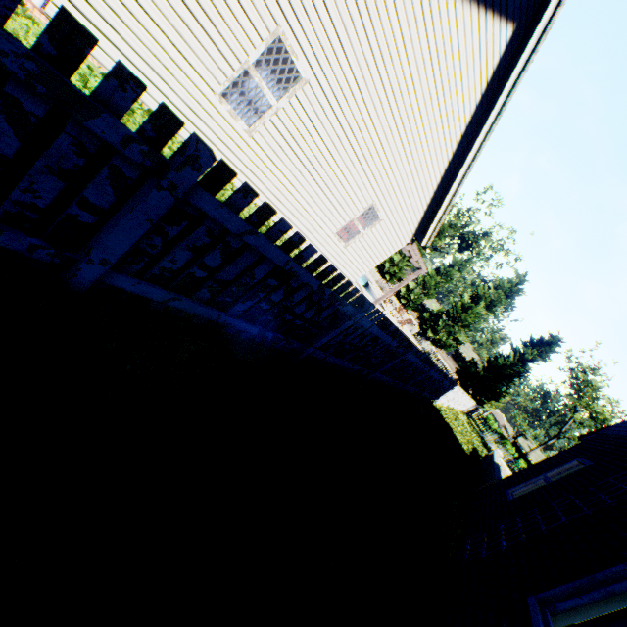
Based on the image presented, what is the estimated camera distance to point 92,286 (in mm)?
2066

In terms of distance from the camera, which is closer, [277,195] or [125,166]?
[125,166]

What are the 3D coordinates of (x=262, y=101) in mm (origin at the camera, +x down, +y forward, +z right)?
(-4297, 6352, -1042)

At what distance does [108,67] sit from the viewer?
4.79m

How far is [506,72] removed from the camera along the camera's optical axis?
25.1 ft

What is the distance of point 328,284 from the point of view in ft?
10.5

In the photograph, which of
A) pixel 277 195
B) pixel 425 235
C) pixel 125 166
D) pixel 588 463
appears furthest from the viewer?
pixel 425 235

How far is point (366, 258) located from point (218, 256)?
9.79 metres

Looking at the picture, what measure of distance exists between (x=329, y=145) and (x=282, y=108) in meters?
1.47

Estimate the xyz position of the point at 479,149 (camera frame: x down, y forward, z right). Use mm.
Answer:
(-4609, 8805, 4664)

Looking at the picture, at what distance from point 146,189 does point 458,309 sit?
38.6m

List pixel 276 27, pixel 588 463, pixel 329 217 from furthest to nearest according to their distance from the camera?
1. pixel 329 217
2. pixel 588 463
3. pixel 276 27

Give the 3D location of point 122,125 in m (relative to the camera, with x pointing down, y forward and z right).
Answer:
(-0.86, 1.43, -0.87)

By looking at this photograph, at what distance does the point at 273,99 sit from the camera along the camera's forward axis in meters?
6.09

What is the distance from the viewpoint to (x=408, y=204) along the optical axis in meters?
10.1

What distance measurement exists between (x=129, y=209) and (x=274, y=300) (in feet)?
5.02

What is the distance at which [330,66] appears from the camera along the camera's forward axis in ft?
19.8

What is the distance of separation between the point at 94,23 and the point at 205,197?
4869 millimetres

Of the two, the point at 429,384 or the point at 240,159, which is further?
the point at 429,384

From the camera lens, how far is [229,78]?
5527mm

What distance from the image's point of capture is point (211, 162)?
1662mm

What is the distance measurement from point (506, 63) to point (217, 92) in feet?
22.8

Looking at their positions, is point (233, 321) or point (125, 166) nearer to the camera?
point (125, 166)
